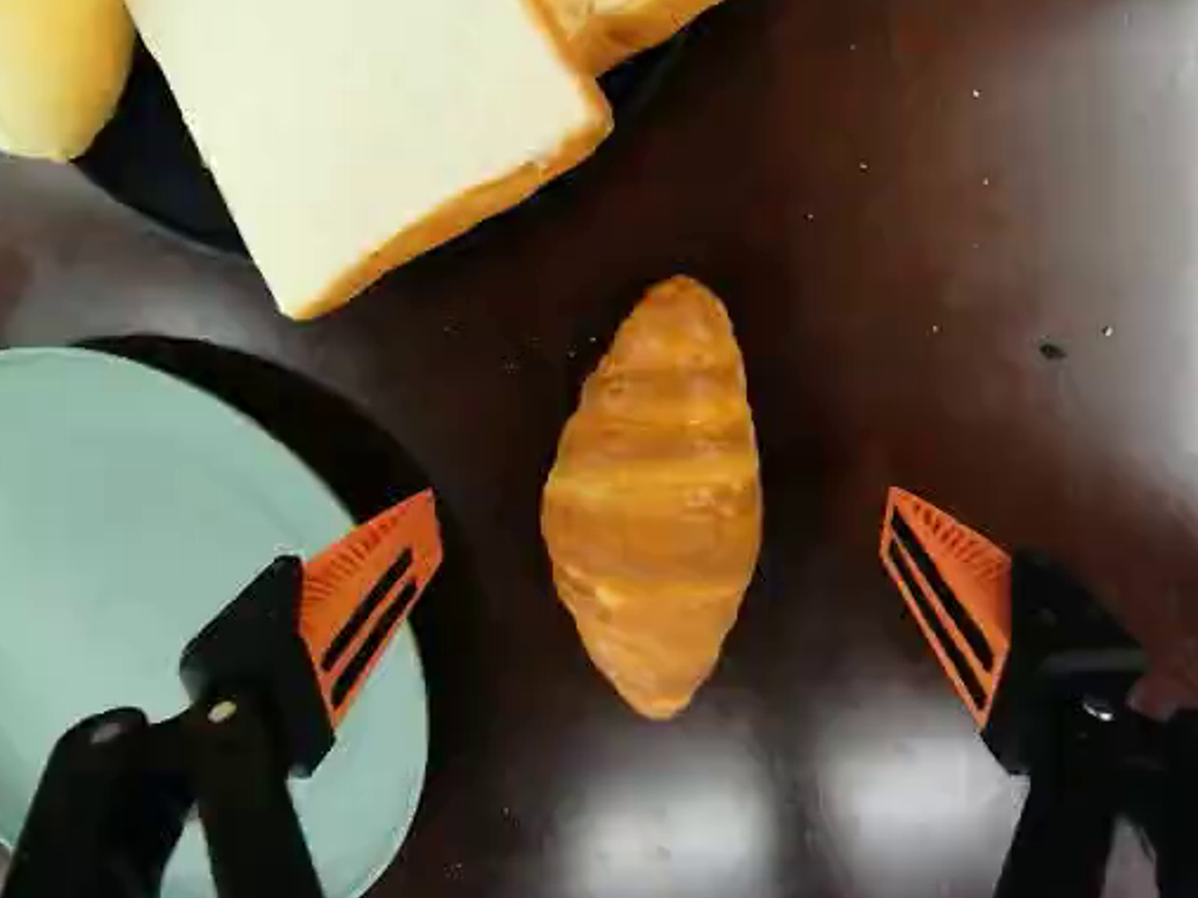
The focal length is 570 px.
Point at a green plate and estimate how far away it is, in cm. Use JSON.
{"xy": [79, 506], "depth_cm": 21.6}
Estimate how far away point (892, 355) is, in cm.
18.3
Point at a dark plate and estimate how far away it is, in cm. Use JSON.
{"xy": [142, 159], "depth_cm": 18.4}
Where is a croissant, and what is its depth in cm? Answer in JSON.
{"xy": [650, 495], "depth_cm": 15.5}
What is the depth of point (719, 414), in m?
0.160
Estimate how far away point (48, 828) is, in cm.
8.2
